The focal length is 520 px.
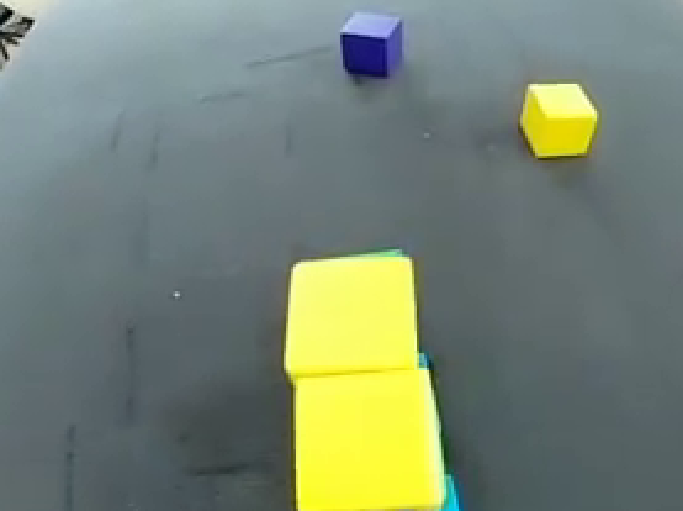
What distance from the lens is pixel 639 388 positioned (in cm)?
18.8

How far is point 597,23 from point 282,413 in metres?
0.38

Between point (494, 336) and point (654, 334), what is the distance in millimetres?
77

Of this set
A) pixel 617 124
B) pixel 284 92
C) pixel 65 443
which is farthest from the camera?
pixel 284 92

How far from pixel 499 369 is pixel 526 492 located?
0.05 metres

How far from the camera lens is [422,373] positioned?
0.11 metres

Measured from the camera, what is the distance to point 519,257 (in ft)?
0.76

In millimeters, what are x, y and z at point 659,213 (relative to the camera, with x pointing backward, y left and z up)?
(-241, -168, 27)

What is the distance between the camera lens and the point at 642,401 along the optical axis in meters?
0.18

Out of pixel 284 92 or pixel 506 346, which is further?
pixel 284 92

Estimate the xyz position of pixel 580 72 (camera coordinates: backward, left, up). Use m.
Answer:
(-0.316, -0.159, 0.131)

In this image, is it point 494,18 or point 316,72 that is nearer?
point 316,72

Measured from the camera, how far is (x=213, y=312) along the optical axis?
0.23m

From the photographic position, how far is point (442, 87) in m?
0.31

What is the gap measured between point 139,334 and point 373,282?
0.493 ft

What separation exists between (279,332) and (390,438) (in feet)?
0.42

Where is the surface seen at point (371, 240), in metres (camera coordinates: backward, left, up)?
(-0.247, -0.014, 0.007)

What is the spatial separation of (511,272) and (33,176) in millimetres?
315

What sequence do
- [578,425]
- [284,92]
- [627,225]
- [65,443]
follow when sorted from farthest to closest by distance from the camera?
[284,92] → [627,225] → [65,443] → [578,425]

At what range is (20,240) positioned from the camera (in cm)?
28.2

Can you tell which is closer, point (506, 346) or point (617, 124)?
point (506, 346)

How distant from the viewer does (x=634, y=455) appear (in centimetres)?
17.2

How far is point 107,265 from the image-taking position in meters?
0.26
